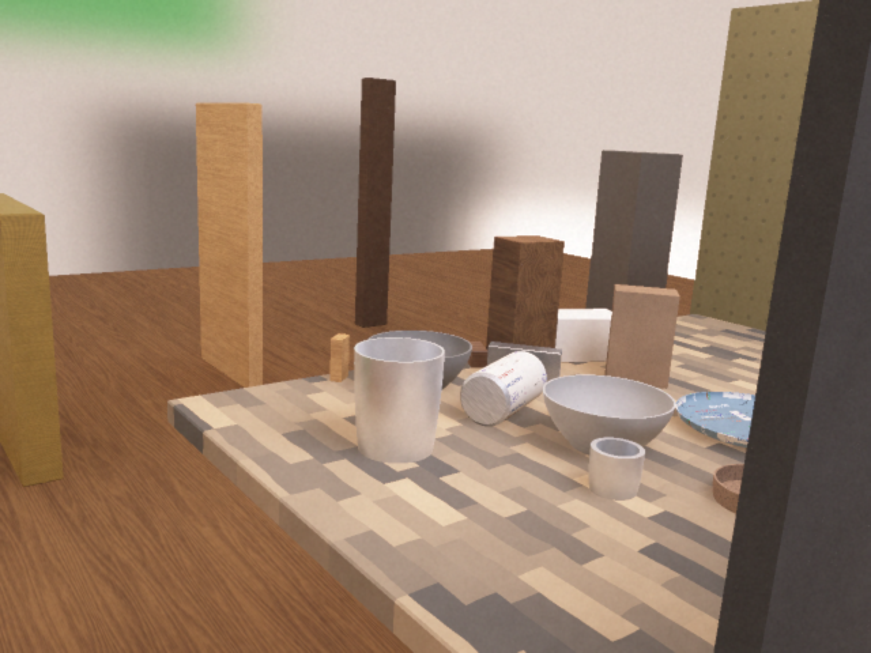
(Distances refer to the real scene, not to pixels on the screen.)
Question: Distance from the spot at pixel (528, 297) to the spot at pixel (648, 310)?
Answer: 7 inches

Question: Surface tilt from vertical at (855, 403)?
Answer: 0 degrees

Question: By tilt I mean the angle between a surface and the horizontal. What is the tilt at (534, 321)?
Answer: 90 degrees

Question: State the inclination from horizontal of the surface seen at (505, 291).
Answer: 90 degrees

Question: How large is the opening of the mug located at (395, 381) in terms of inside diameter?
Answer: 4 inches

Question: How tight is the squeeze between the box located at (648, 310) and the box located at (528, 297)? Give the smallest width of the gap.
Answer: 3 inches

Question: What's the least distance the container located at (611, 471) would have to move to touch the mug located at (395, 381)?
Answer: 6 inches

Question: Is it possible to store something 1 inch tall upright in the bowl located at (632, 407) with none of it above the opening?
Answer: yes

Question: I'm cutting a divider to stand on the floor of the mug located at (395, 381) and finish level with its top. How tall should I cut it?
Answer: 4 inches

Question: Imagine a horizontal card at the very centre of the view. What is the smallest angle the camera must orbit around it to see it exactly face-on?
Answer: 76 degrees

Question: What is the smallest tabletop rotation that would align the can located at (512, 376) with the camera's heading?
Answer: 29 degrees

